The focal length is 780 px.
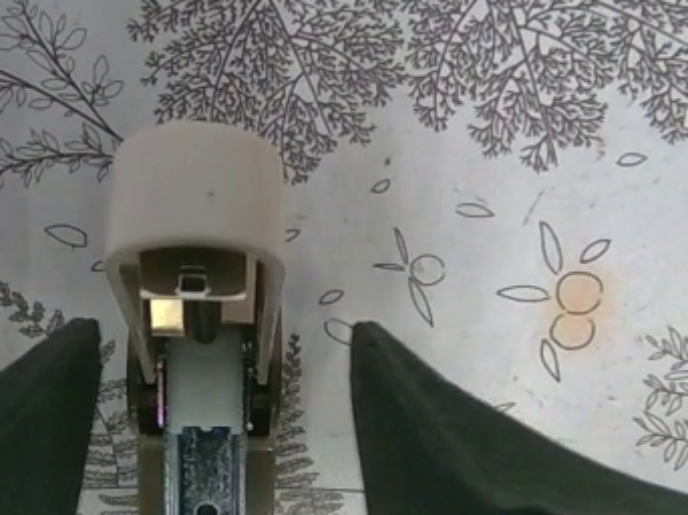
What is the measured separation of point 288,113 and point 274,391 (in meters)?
0.054

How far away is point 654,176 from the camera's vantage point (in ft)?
0.541

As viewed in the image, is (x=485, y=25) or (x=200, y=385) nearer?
(x=200, y=385)

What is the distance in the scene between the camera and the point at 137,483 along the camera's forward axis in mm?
149

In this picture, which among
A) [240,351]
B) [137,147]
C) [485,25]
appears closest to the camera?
[137,147]

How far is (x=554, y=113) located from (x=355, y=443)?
78 mm

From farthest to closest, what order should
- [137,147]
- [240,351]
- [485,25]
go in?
[485,25] > [240,351] > [137,147]

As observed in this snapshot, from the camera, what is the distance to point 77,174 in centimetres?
15.0

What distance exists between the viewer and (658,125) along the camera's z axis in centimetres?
16.4

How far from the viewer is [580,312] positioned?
0.548 ft

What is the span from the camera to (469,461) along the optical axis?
3.42 inches

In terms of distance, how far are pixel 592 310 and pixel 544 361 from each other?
1.4 centimetres

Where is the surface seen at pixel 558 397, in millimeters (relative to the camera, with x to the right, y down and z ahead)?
(44, 29, 169)

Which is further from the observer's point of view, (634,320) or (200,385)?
(634,320)

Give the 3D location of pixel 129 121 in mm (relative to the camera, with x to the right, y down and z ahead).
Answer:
(-42, -27, 150)

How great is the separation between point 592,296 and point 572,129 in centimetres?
3.4

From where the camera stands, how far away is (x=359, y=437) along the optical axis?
14.8 centimetres

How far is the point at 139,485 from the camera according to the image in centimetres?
14.8

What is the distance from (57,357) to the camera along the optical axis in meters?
0.117

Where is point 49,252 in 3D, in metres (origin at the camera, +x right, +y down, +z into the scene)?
(-0.059, -0.001, 0.151)

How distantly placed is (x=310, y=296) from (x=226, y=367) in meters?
0.030
